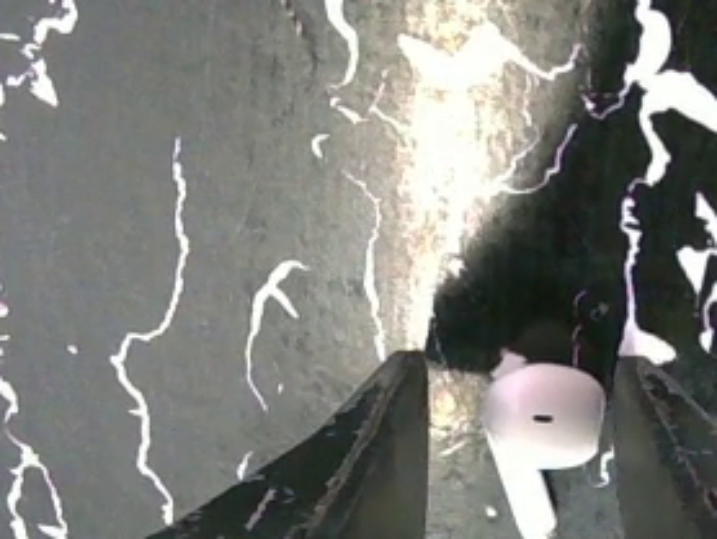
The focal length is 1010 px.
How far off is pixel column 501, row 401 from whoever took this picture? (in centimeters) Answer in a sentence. Pixel column 501, row 401 sits 14.9 cm from the camera.
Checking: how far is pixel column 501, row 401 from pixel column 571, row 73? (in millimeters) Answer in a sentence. The actual distance between pixel column 501, row 401 and pixel column 571, row 73 is close to 49 mm.
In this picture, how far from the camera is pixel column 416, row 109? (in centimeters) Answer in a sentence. Looking through the camera, pixel column 416, row 109 is about 14.5 cm away.
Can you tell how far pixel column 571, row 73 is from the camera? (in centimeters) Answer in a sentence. In camera coordinates, pixel column 571, row 73 has a depth of 13.5 cm.
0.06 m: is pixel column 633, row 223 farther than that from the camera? Yes
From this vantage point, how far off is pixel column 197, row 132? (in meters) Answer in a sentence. In camera coordinates, pixel column 197, row 132 has a depth of 0.158 m.
